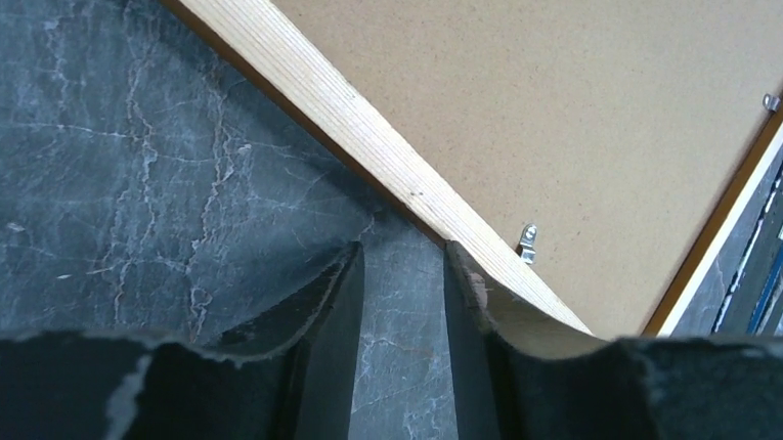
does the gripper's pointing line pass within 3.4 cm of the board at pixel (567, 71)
no

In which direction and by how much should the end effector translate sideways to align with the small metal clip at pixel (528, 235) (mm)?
right: 53 mm

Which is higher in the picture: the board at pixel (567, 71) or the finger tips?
the board at pixel (567, 71)

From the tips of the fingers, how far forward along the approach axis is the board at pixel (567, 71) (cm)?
7.2 cm

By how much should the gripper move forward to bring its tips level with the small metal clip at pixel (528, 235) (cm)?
2.5 cm

